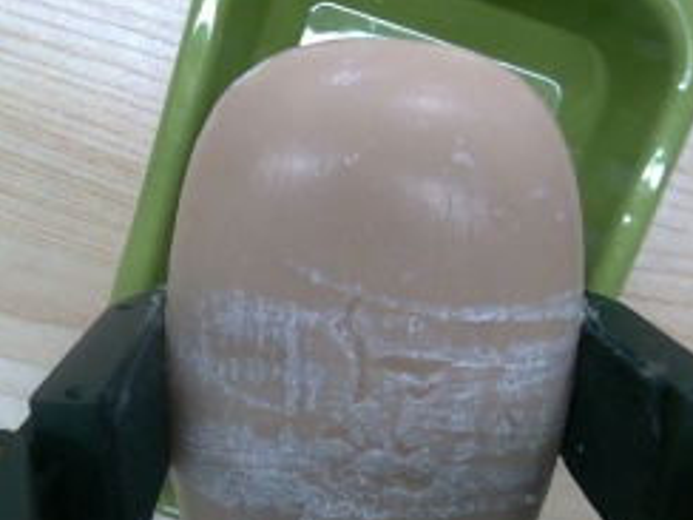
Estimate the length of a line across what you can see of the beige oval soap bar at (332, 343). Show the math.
Actual size ~ 5.4 cm
Opposite edges: (168, 343), (575, 343)
Apparent size = 575 - 168 = 407 px
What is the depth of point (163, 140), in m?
0.110
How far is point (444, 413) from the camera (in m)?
0.075
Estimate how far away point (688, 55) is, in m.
0.103
